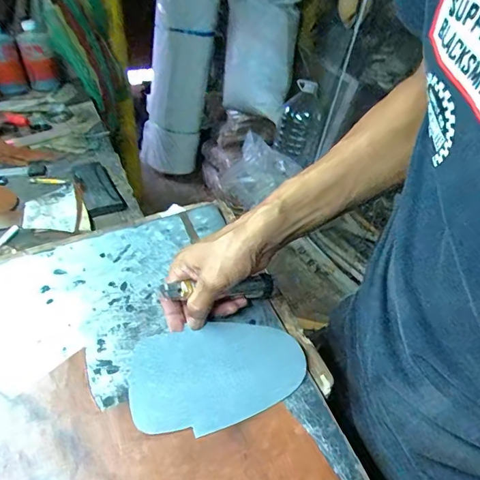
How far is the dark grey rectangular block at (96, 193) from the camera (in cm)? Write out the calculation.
Opposite edges: (88, 162), (110, 214)
Physical span ≈ 9.1 cm
Apparent span = sqrt((110 - 88)^2 + (214 - 162)^2) = 56 px
Focal length ≈ 410 px
Depth = focal length * physical span / apparent span = 410 * 9.1 / 56 = 66.6 cm
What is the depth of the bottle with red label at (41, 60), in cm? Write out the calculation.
Opposite edges: (26, 19), (49, 91)
Physical span ≈ 18.3 cm
Apparent span = sqrt((49 - 26)^2 + (91 - 19)^2) = 76 px
Depth = focal length * physical span / apparent span = 410 * 18.3 / 76 = 98.7 cm
